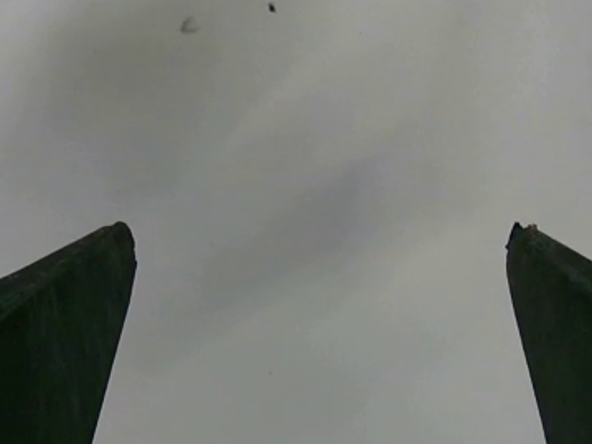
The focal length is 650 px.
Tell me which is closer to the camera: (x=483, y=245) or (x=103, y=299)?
(x=103, y=299)

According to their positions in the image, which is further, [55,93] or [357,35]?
[55,93]

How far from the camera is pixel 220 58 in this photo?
236mm

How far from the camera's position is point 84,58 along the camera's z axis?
0.799ft

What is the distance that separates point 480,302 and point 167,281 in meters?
0.143

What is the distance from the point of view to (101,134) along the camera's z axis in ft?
0.862

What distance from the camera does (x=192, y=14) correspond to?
0.228m

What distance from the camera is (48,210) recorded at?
28.9 cm

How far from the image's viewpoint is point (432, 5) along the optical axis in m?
0.214

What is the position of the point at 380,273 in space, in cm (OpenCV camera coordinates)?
(3.8, 2.2, 28.7)

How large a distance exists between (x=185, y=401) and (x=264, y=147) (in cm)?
16.4

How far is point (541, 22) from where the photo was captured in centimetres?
21.2

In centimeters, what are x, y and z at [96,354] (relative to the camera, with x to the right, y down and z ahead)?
(-3.9, 2.6, 13.4)

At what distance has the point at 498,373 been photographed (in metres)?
0.315

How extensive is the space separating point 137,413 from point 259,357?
84 millimetres

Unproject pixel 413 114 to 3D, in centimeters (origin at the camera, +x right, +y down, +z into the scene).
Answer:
(4.4, -4.1, 24.0)

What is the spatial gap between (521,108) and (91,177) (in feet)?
0.577

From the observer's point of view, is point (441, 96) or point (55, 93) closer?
point (441, 96)

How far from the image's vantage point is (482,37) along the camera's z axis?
0.218 m

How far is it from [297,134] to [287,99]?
15 mm

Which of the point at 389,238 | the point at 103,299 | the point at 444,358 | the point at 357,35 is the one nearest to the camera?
the point at 103,299

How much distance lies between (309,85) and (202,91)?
4.1cm

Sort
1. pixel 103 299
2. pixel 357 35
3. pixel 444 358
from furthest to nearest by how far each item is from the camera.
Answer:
pixel 444 358 → pixel 357 35 → pixel 103 299
